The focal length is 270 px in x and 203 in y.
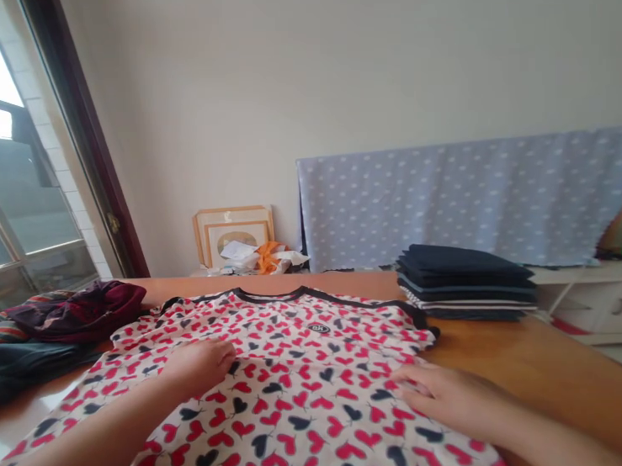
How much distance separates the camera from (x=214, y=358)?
339 mm

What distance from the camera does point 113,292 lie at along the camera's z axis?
0.540m

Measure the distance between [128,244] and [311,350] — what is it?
135.5cm

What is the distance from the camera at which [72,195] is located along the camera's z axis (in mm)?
1202

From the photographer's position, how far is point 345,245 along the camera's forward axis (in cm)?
147.7

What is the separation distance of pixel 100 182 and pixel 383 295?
1.402 metres

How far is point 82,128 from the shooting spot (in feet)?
3.539

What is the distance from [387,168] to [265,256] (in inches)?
30.23

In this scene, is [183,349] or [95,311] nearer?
[183,349]

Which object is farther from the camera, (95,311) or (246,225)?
(246,225)

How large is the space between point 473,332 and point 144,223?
1.628m

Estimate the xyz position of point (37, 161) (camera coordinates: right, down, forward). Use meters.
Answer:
(-2.193, -0.800, 1.822)

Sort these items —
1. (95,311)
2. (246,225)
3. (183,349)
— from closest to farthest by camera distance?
(183,349)
(95,311)
(246,225)

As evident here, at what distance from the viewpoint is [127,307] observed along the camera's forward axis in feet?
1.720

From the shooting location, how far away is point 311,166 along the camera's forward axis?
1306 millimetres

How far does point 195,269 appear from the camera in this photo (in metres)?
1.602

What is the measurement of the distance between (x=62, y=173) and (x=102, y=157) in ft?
0.813

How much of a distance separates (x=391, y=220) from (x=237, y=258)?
821mm

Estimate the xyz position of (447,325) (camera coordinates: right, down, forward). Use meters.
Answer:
(0.258, 0.247, 0.587)

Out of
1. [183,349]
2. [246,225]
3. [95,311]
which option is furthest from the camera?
[246,225]

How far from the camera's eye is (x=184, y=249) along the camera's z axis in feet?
5.166

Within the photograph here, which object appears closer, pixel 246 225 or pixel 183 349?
pixel 183 349

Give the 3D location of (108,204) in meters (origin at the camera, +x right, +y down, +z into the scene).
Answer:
(-1.023, -0.207, 1.198)
